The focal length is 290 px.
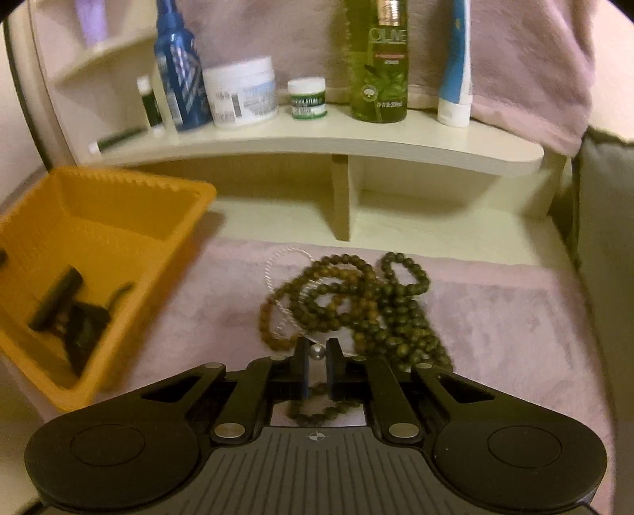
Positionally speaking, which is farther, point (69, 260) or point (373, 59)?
point (69, 260)

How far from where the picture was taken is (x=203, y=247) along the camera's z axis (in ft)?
0.899

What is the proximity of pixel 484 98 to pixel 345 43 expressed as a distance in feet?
0.423

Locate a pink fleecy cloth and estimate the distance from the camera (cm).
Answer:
(495, 317), 19.0 cm

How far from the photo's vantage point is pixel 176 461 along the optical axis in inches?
1.69

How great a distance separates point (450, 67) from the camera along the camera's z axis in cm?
17.0

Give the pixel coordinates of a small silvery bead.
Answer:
(317, 352)

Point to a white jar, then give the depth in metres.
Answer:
[241, 93], 0.205 metres

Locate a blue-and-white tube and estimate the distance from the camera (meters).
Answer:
[455, 67], 0.165 meters

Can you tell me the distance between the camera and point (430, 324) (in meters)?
0.193

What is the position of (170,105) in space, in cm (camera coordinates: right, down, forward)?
(-14.3, -16.5, 23.2)

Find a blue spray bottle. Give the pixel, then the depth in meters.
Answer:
[178, 67], 0.201 meters

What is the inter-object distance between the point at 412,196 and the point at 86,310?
12.87 inches

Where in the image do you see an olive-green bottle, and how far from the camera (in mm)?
(380, 67), 172 mm

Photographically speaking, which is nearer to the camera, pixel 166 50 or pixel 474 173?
pixel 166 50

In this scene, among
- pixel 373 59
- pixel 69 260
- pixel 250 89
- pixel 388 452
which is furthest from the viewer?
pixel 69 260

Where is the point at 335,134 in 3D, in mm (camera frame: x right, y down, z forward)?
(14, -99, 197)

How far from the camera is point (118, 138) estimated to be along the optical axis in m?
0.286

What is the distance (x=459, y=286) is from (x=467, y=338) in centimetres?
4.6

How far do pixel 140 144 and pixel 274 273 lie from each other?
217 mm

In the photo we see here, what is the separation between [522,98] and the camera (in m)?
0.177

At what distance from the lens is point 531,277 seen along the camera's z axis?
20.9 cm

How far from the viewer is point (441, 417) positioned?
0.202ft
